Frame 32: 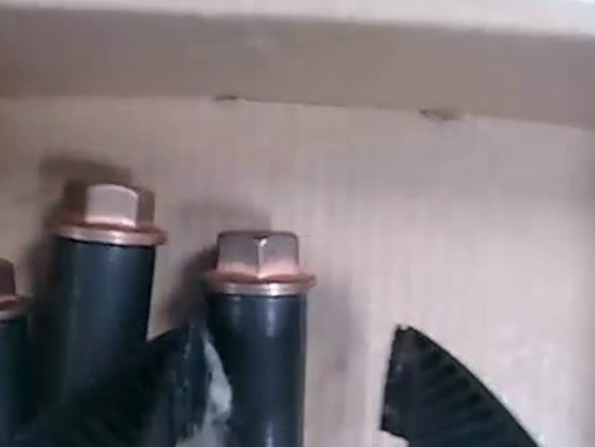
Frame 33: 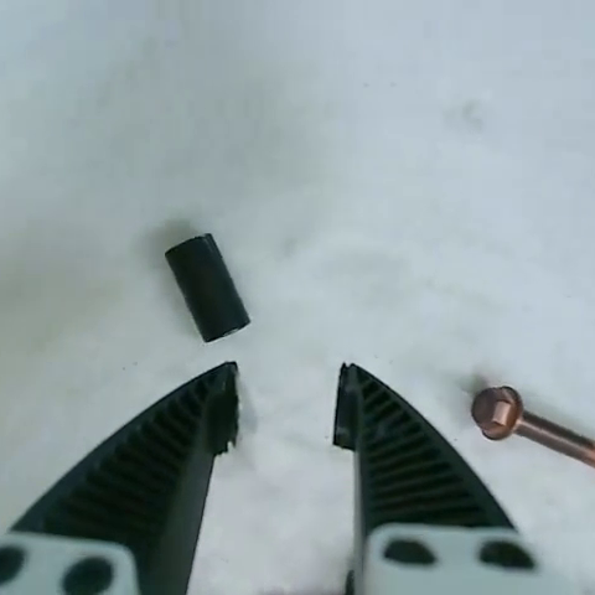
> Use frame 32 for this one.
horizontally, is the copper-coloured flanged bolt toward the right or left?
Left
